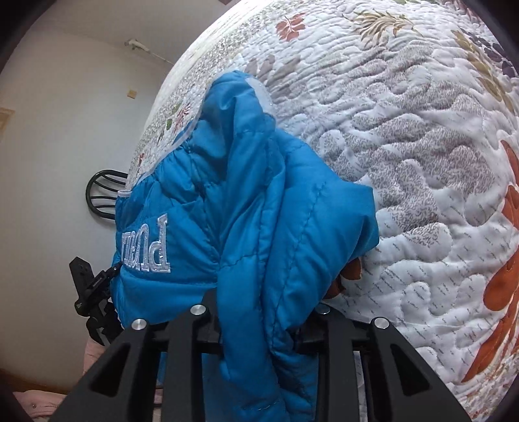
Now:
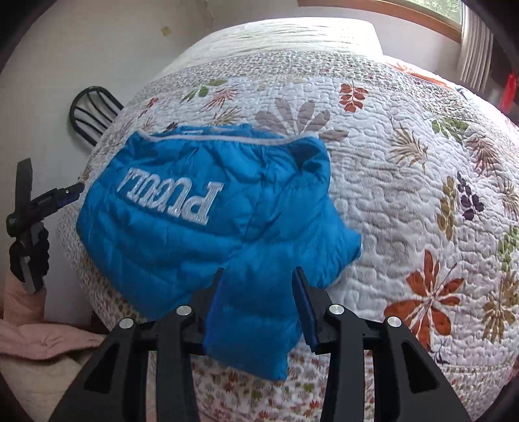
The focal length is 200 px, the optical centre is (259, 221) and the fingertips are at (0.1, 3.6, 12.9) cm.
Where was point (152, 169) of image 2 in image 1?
[132, 226]
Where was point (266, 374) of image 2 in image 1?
out of view
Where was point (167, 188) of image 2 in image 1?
[138, 242]
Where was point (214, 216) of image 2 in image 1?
[173, 258]
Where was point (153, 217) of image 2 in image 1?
[137, 278]
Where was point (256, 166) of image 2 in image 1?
[187, 172]
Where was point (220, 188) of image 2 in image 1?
[166, 220]
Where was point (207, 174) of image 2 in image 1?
[158, 208]
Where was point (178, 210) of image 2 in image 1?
[147, 263]
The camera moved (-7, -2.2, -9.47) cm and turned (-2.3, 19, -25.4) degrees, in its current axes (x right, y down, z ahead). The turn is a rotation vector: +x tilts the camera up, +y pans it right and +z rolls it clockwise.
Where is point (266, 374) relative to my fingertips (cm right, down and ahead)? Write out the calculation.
Match in image 1: out of view, so can't triangulate
Depth ≈ 14.3 cm
Right of the camera ≈ 0.6 cm
Down from the camera ≈ 14.0 cm
Offset = (right, down, depth) - fingertips = (0.6, 14.0, 14.3) - (0.1, 3.6, 12.9) = (0.5, 10.4, 1.4) cm
Between the fingers? no
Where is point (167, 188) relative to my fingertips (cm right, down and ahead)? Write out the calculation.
Match in image 1: (138, 242)
Lens distortion: too large to triangulate
Depth ≈ 24.0 cm
Right of the camera ≈ -12.2 cm
Down from the camera ≈ -4.3 cm
Offset = (right, down, depth) - fingertips = (-12.2, -4.3, 24.0) - (0.1, 3.6, 12.9) = (-12.3, -7.9, 11.1) cm
Between the fingers? no
